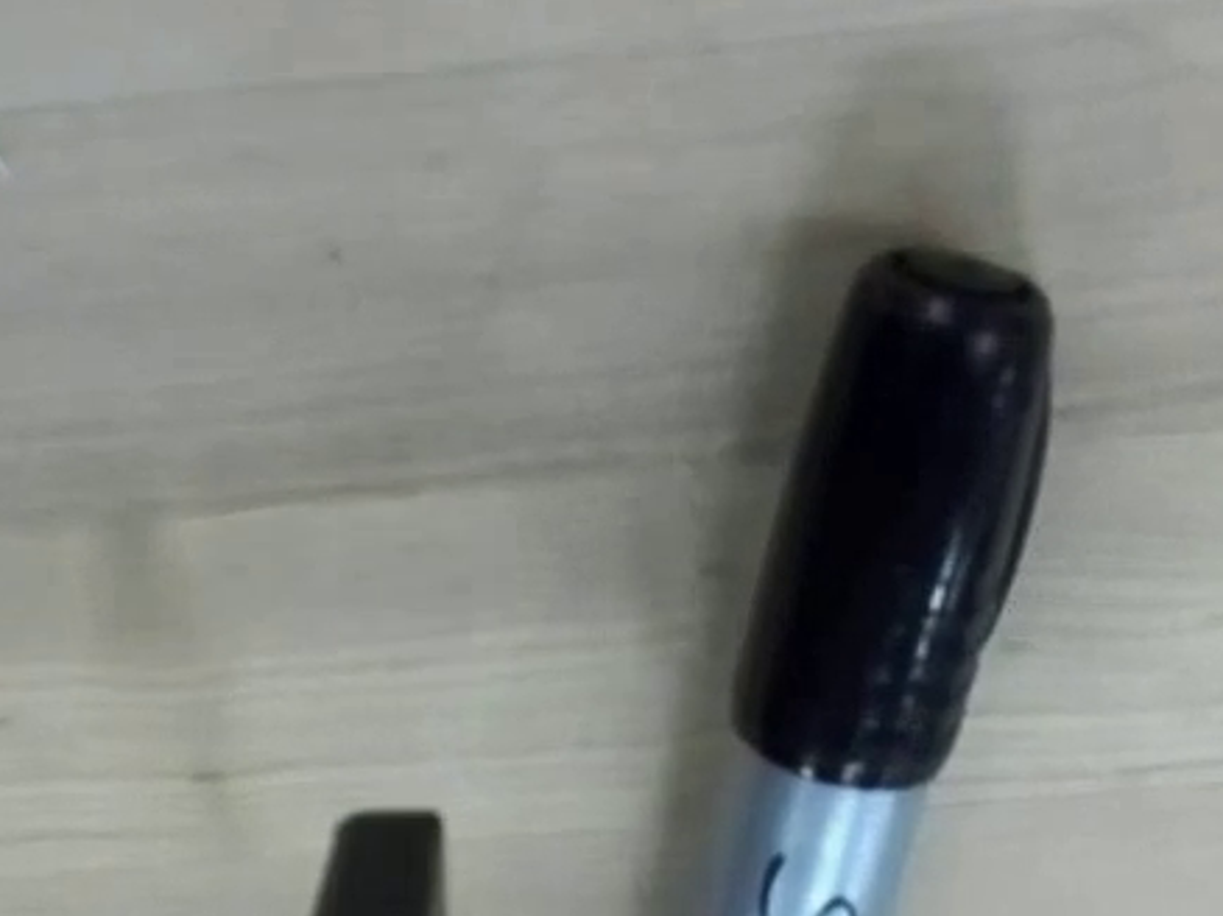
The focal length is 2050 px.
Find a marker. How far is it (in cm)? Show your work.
Position in the image: (908, 490)
Endpoints: (735, 724), (926, 787)
Size in the image = sqrt((926 - 735)^2 + (787 - 724)^2) = 201 px
Real size ≈ 2.0 cm
Depth = focal length * real size / size in the image = 2050 * 2.0 / 201 = 20.4 cm
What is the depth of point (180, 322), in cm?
20.3
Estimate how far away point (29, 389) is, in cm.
20.6
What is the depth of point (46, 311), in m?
0.203
